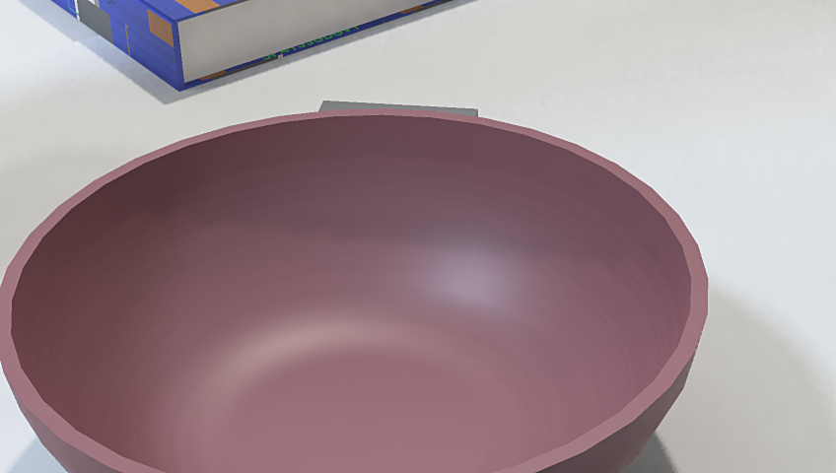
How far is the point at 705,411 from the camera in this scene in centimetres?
32.8

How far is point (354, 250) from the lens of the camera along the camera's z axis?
35.4 centimetres

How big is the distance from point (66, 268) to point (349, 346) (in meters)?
0.061

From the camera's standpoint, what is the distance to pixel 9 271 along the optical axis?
11.93 inches

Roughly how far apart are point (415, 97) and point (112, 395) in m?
0.159

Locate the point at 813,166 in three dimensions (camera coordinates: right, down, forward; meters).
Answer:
(0.098, -0.018, 0.409)

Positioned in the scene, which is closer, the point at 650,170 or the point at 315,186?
the point at 315,186

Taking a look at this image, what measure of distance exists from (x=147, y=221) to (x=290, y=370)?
0.139 ft

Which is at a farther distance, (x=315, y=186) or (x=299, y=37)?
(x=299, y=37)

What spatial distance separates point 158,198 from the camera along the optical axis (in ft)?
1.116

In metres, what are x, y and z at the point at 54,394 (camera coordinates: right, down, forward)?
(-0.066, 0.029, 0.299)

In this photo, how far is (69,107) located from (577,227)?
17.2 centimetres

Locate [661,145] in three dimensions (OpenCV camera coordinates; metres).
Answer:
(0.062, -0.023, 0.420)

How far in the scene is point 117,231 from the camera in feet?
1.093

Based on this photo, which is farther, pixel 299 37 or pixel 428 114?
pixel 299 37

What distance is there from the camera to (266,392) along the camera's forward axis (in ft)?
1.085

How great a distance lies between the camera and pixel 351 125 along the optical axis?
13.85 inches

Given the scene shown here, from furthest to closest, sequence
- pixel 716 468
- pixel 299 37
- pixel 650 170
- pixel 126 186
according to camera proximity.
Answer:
pixel 299 37
pixel 650 170
pixel 126 186
pixel 716 468

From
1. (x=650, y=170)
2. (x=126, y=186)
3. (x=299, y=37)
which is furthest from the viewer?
(x=299, y=37)

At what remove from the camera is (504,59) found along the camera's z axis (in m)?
0.465

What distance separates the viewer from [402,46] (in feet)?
1.554

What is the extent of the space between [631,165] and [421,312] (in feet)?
0.294
